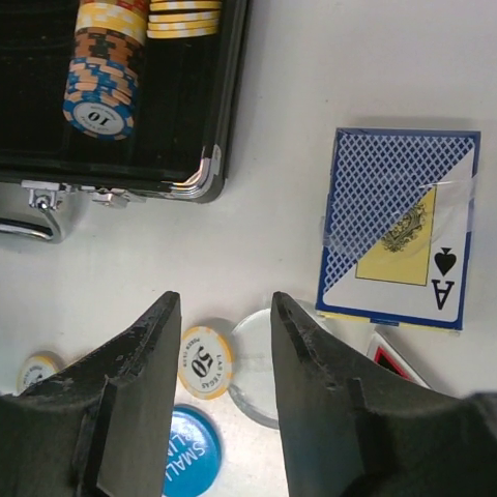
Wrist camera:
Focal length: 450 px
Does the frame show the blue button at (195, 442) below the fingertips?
Yes
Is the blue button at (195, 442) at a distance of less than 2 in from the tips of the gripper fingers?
No
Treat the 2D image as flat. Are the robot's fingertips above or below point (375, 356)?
Above
